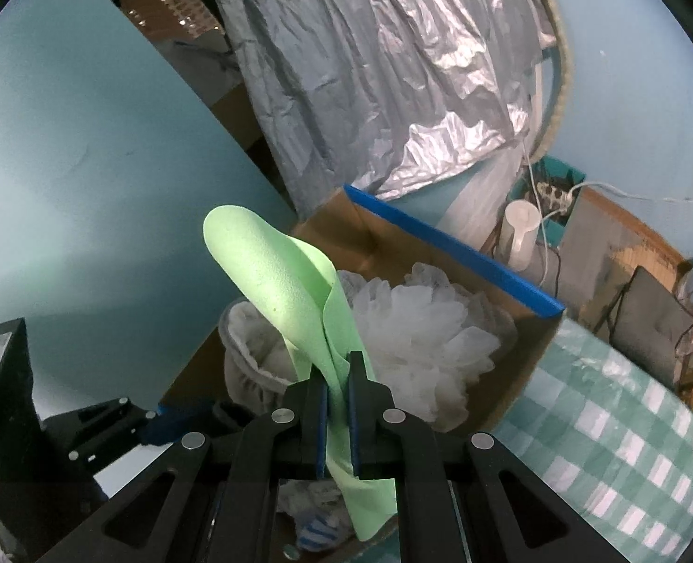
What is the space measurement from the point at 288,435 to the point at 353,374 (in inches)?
1.42

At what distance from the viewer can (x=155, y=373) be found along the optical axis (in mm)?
339

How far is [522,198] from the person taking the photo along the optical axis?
937mm

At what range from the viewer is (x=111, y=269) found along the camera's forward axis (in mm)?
237

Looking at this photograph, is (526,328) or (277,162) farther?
(277,162)

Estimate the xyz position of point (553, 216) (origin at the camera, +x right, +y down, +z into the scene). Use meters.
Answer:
(0.777, -0.244, 0.860)

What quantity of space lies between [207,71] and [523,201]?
3.004 feet

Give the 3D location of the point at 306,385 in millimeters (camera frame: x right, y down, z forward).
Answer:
(-14, 37, 98)

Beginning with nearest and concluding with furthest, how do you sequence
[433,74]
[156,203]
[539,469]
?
1. [539,469]
2. [156,203]
3. [433,74]

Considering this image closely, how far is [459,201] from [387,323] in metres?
0.63

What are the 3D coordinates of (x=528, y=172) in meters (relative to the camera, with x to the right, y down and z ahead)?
(0.729, -0.436, 0.926)

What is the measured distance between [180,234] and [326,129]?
0.665 feet

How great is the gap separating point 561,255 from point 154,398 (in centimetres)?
128.9

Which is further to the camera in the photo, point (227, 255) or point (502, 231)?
point (502, 231)

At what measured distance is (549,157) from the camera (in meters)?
0.93

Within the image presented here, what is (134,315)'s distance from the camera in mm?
283

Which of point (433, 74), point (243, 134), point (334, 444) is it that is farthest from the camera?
point (243, 134)

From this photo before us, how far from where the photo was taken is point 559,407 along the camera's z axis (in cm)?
19.9

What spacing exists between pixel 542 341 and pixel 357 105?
1.002 feet

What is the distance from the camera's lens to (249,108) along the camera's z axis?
0.34 metres

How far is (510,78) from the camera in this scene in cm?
35.9

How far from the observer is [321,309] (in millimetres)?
121
